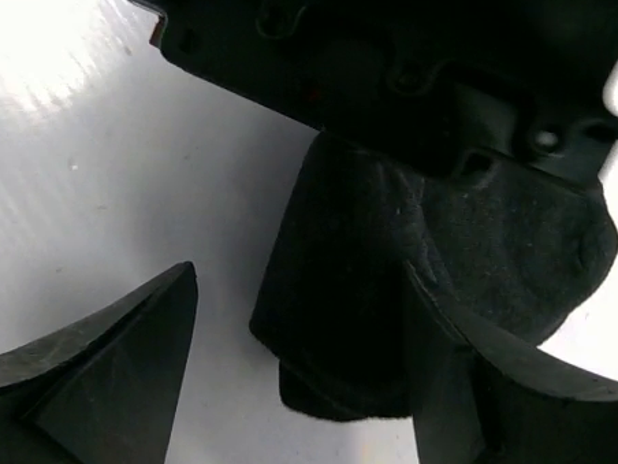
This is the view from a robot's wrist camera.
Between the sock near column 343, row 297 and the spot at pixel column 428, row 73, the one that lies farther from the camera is the sock near column 343, row 297.
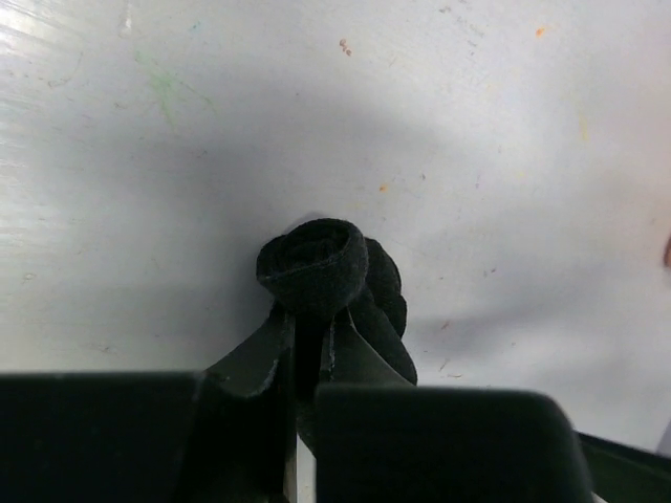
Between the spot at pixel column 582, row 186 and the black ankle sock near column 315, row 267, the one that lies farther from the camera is the spot at pixel column 582, row 186.
